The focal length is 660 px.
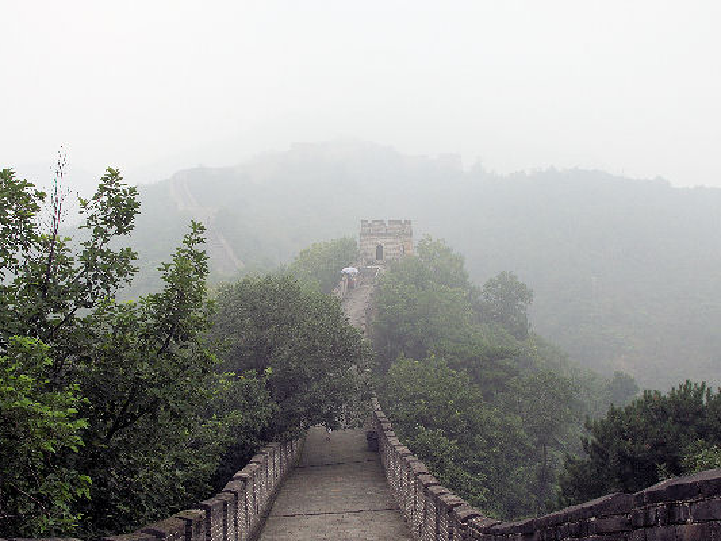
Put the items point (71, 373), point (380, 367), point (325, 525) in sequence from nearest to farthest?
point (71, 373) < point (325, 525) < point (380, 367)

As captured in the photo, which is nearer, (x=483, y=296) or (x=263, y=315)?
(x=263, y=315)

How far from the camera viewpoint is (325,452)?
23.5 meters

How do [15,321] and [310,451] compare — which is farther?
[310,451]

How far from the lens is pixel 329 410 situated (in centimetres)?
2134

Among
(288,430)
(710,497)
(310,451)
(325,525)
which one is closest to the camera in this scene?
(710,497)

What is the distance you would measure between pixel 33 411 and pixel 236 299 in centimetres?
1543

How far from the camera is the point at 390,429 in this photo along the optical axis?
21.3 metres

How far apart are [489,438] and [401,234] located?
127 feet

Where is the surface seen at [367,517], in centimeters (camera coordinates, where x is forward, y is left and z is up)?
(1587, -16, -591)

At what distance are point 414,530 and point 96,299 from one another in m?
8.43

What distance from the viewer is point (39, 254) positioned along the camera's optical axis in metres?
10.7

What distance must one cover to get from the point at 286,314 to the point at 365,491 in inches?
260

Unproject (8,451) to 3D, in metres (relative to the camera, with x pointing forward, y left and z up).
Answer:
(7.36, 3.95, -2.03)

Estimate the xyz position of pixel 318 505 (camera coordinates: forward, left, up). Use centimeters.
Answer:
(1690, 107, -599)

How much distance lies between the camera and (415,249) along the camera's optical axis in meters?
65.0

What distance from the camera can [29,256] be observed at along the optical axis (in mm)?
10021

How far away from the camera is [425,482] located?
13363 mm

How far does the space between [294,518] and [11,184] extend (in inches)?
399

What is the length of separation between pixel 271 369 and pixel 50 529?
11.4 meters

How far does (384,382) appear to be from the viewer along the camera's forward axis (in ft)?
99.1

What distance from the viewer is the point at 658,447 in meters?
18.6

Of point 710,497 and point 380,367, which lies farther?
point 380,367
